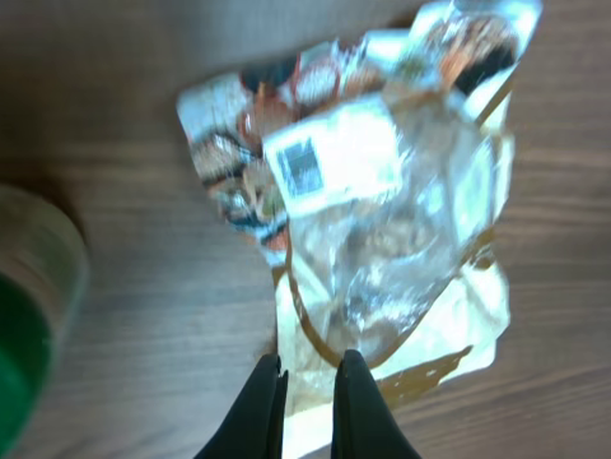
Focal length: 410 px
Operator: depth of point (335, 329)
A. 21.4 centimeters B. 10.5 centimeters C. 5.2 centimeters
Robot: A
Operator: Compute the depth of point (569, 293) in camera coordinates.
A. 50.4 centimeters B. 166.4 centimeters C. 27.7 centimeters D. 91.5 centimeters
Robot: C
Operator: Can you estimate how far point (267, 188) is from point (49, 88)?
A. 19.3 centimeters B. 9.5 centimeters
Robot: B
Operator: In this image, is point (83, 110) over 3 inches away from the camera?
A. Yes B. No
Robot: A
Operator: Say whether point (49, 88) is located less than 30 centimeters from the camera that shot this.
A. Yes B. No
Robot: A
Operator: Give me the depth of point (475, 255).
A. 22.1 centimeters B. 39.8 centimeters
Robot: A
